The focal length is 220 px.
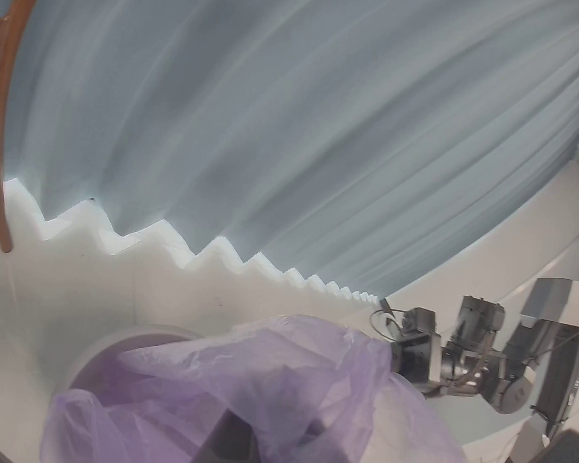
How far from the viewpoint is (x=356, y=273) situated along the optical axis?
1281mm

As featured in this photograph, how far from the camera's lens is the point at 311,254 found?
0.859m

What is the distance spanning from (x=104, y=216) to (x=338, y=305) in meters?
1.198

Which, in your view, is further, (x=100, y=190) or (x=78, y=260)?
(x=100, y=190)

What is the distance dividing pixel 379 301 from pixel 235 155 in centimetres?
209.1

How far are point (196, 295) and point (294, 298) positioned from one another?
1.588 ft

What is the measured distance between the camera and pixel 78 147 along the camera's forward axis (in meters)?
0.273

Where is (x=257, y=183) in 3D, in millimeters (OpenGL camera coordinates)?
(-68, 107, -471)

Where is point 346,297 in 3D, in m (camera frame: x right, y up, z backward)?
(0.397, -0.443, -1.420)

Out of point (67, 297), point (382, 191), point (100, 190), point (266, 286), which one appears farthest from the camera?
point (266, 286)

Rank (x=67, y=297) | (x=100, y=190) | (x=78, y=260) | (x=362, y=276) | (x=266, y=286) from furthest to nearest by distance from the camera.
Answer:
(x=362, y=276) > (x=266, y=286) > (x=100, y=190) > (x=78, y=260) > (x=67, y=297)

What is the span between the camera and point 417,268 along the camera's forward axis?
5.363 ft

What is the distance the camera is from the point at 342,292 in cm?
141.6

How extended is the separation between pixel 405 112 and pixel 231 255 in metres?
0.697

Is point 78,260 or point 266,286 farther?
point 266,286

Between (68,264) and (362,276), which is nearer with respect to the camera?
(68,264)

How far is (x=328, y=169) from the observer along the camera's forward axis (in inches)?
23.61

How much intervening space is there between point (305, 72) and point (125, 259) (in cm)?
57.6

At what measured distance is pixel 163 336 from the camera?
197 mm

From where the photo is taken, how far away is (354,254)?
1.064 m

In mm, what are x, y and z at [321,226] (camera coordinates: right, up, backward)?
(115, 18, -792)

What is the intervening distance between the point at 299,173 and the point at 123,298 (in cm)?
55.3

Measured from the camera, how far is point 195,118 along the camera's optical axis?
12.11 inches
